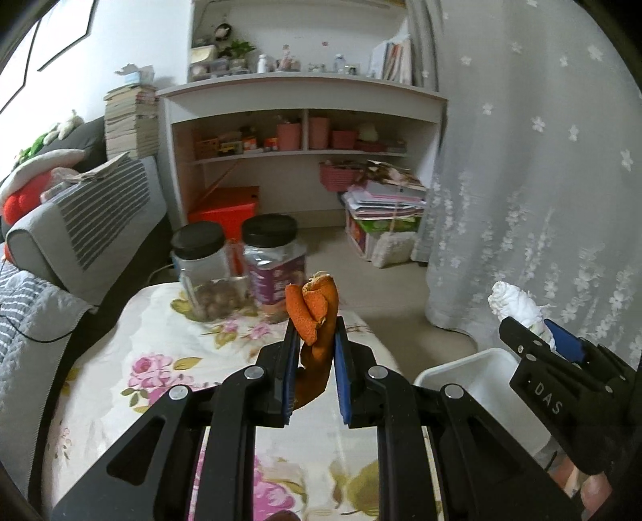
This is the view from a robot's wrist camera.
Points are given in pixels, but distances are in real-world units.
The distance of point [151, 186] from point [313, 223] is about 85.0 cm.
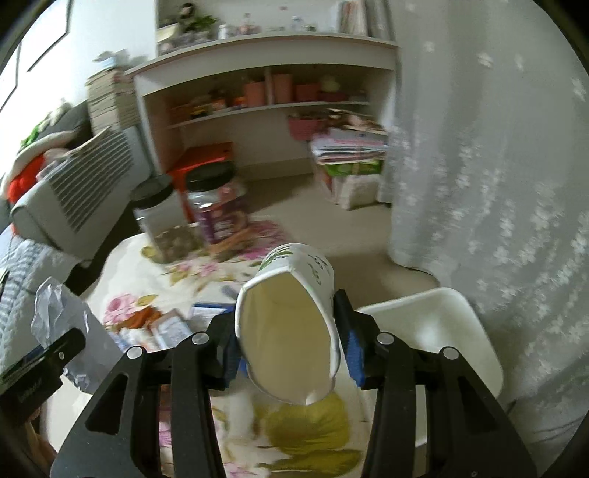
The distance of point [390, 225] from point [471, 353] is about 67.0 cm.
